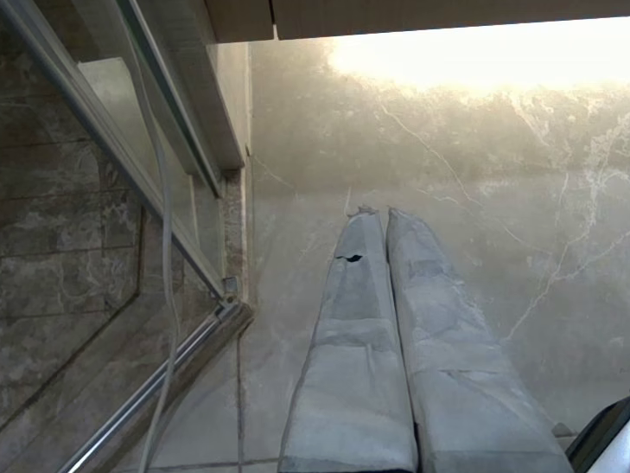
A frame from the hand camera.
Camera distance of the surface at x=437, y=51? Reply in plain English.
The distance from the camera to the surface at x=437, y=51 is 32.1 in.
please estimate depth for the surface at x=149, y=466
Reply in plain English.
The camera is separated from the surface at x=149, y=466 by 23.6 in.
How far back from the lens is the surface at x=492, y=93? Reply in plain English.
The camera is separated from the surface at x=492, y=93 by 30.9 in.
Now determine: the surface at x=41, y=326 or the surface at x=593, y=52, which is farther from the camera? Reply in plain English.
Of the surface at x=41, y=326 and the surface at x=593, y=52, the one with the larger depth is the surface at x=593, y=52.
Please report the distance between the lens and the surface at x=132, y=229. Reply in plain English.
The depth at the surface at x=132, y=229 is 27.4 in.
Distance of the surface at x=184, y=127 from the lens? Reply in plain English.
The surface at x=184, y=127 is at a depth of 21.3 in.
